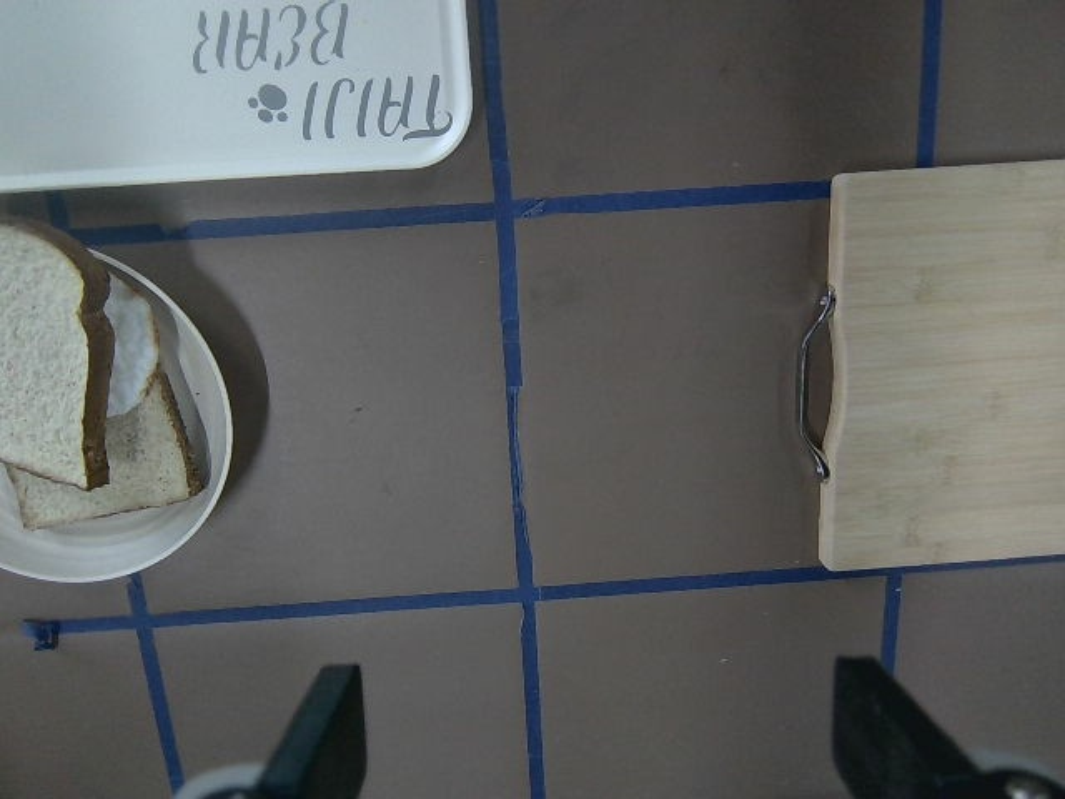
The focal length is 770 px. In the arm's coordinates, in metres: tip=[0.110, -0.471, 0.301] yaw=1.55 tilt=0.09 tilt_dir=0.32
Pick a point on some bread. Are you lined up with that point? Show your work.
Bread: pixel (57, 337)
Going straight down, the gripper lands at: (540, 396)
Offset right in the image ≈ -0.245 m
Offset up in the image ≈ 0.048 m
Image right, in the arm's axes = (cos(yaw), sin(yaw)) = (cos(1.55), sin(1.55)) = (0.021, 1.000)
Image up, in the arm's axes = (-sin(yaw), cos(yaw)) = (-1.000, 0.021)
Move = offset right × image right + offset up × image up = -0.245 × (0.021, 1.000) + 0.048 × (-1.000, 0.021) = (-0.053, -0.244) m
New position = tip + move = (0.110, -0.471) + (-0.053, -0.244) = (0.057, -0.715) m
Distance to move = √((-0.053)² + (-0.244)²) = 0.250 m
Lined up (within 0.02 m)? 0.250 ≥ 0.02, so no
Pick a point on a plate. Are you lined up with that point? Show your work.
Plate: pixel (108, 548)
Going straight down, the gripper lands at: (540, 396)
Offset right in the image ≈ -0.259 m
Offset up in the image ≈ -0.083 m
Image right, in the arm's axes = (cos(yaw), sin(yaw)) = (cos(1.55), sin(1.55)) = (0.021, 1.000)
Image up, in the arm's axes = (-sin(yaw), cos(yaw)) = (-1.000, 0.021)
Move = offset right × image right + offset up × image up = -0.259 × (0.021, 1.000) + (-0.083) × (-1.000, 0.021) = (0.078, -0.261) m
New position = tip + move = (0.110, -0.471) + (0.078, -0.261) = (0.188, -0.732) m
Distance to move = √(0.078² + (-0.261)²) = 0.272 m
Lined up (within 0.02 m)? 0.272 ≥ 0.02, so no
